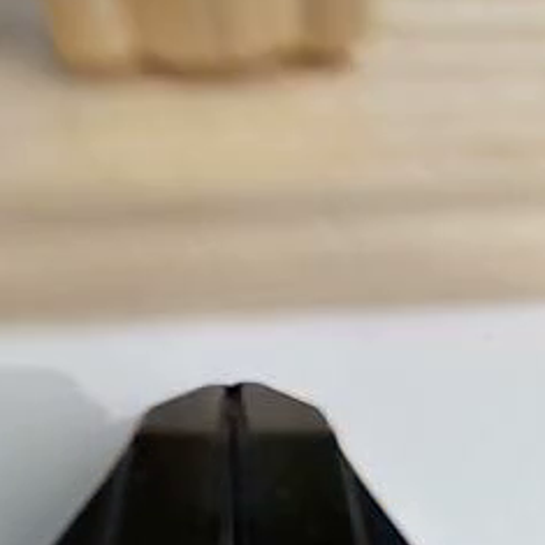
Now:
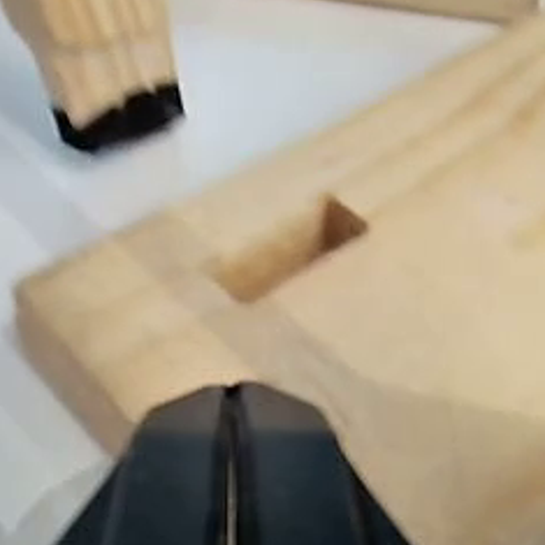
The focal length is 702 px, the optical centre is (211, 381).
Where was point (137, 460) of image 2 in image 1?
on the gripper
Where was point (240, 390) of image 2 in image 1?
on the gripper
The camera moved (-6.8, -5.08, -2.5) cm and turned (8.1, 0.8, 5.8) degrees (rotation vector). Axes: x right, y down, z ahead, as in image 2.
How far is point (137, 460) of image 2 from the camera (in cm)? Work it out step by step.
Match in image 1: it moves with the camera, so can't triangulate
Depth by eye ~ 7.9 cm
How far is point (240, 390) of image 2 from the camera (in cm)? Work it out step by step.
Match in image 1: it moves with the camera, so can't triangulate
Depth by eye ~ 9.4 cm
